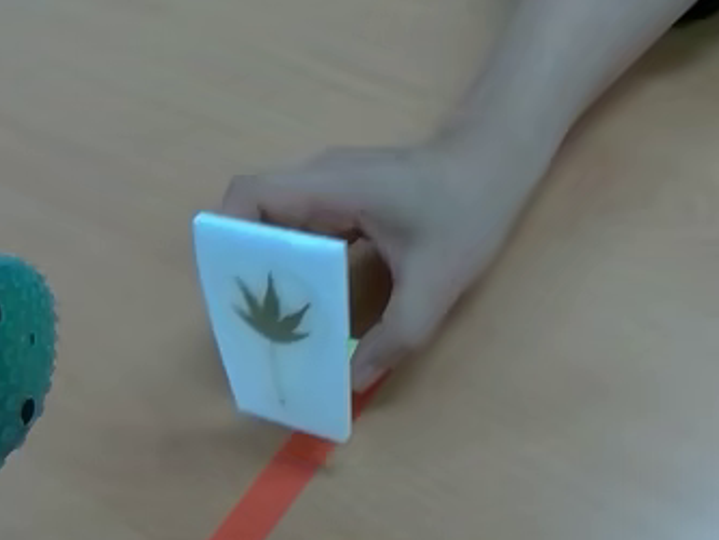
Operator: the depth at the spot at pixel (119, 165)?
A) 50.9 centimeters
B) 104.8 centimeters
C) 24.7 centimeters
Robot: A
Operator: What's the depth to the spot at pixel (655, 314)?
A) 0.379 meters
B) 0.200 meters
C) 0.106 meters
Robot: A
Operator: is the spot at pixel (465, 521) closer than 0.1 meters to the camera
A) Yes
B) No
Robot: B
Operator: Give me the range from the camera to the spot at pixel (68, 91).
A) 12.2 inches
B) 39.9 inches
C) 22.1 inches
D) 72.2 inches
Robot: C
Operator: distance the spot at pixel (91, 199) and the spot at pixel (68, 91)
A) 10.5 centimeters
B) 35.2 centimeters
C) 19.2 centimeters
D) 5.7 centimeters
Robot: A
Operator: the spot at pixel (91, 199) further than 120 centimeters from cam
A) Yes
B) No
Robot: B
